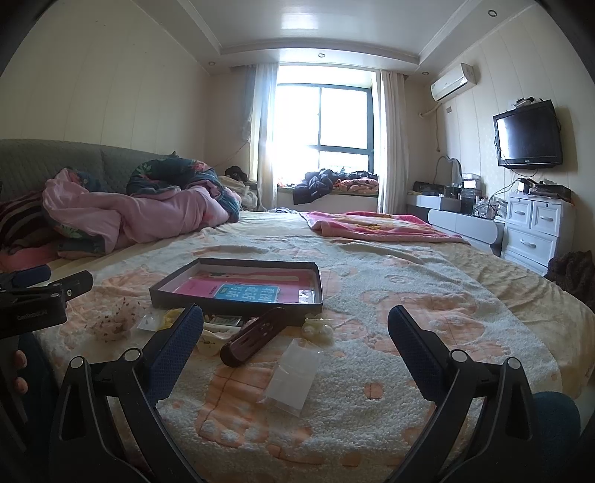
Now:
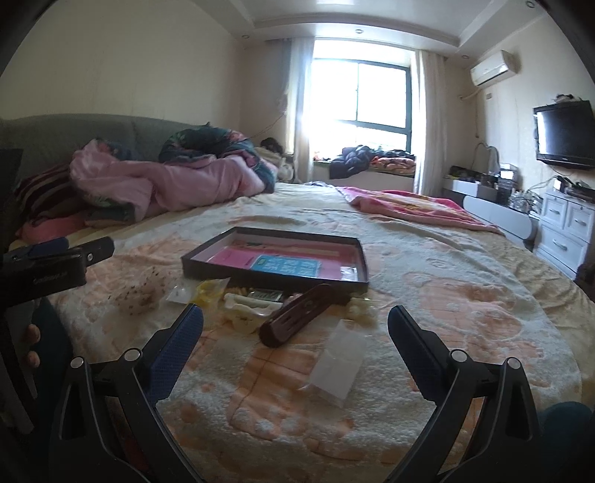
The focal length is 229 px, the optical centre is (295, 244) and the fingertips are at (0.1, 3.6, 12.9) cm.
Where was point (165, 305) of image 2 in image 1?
[136, 333]
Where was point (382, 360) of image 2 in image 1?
[336, 373]
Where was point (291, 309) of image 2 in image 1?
[248, 332]
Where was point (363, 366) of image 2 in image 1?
[317, 379]
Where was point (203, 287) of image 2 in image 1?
[170, 315]
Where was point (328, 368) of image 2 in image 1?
[282, 382]
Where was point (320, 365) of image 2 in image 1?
[275, 380]
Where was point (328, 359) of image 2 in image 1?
[282, 374]
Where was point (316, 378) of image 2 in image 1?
[272, 391]
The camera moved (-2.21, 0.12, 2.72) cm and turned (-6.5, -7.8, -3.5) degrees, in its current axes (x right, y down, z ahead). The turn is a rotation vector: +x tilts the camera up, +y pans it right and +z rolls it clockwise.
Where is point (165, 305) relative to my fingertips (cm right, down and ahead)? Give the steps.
In image 1: (136, 333)
Lens distortion: too large to triangulate
Depth by eye: about 27.0 cm
Right of the camera: about -17.8 cm
Down from the camera: about 8.4 cm
Offset = (right, down, depth) - fingertips = (-17.8, 8.4, 27.0) - (0.1, 3.6, 12.9) = (-17.9, 4.8, 14.1) cm
Between the fingers? no
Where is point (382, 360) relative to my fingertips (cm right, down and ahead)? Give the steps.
In image 1: (336, 373)
Lens distortion: too large to triangulate
Depth by eye: about 20.1 cm
Right of the camera: about 9.0 cm
Down from the camera: about 12.0 cm
Offset = (right, down, depth) - fingertips = (9.0, 12.0, 20.1) - (0.1, 3.6, 12.9) = (8.9, 8.4, 7.2) cm
Between the fingers? no
